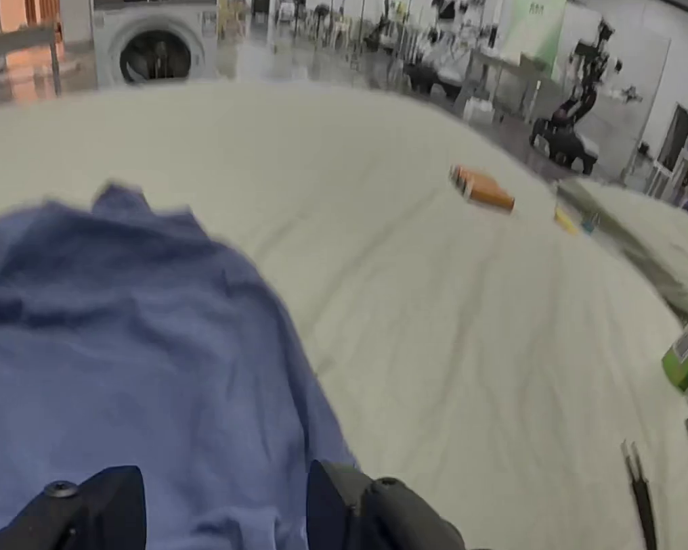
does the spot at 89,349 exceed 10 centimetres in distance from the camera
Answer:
yes
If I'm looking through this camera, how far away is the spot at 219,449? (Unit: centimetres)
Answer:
about 16.3 centimetres
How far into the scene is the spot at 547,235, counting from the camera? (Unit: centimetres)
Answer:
about 49.1 centimetres
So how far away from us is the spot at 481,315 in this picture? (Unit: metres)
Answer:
about 0.316 metres
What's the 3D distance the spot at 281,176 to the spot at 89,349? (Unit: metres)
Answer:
about 0.296 metres
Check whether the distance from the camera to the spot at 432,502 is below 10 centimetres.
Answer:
no
